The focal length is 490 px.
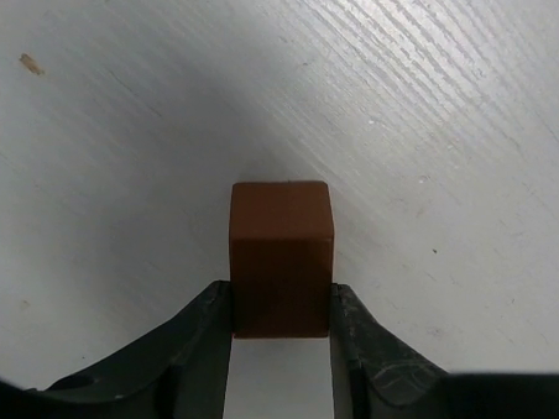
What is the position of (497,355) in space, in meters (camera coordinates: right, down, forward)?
(0.084, 0.056, 0.179)

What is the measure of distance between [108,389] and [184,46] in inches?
4.06

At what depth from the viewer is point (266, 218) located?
0.142m

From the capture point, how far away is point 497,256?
165 mm

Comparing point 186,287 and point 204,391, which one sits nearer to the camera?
point 204,391

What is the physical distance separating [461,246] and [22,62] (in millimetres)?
147

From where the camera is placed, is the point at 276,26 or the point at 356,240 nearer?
the point at 276,26

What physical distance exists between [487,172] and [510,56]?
0.035 m

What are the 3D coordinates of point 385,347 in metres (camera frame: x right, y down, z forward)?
(0.020, 0.026, 0.090)

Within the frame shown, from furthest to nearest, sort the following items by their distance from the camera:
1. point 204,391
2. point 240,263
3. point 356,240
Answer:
point 356,240
point 240,263
point 204,391

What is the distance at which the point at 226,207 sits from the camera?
0.157m

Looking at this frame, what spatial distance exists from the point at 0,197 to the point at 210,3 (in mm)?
89

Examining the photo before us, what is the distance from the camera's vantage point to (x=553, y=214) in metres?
0.160

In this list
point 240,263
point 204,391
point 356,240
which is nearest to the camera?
point 204,391

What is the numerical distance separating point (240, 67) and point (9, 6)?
64 millimetres

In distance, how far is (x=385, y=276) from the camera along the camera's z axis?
16.7 cm

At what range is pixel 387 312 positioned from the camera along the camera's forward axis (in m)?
0.172

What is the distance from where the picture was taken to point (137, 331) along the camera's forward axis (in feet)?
0.566

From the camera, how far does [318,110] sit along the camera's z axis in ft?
0.484

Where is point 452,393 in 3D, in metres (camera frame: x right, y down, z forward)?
(0.014, 0.015, 0.038)

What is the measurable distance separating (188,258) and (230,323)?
0.032 metres

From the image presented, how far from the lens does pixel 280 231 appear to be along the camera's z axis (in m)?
0.138
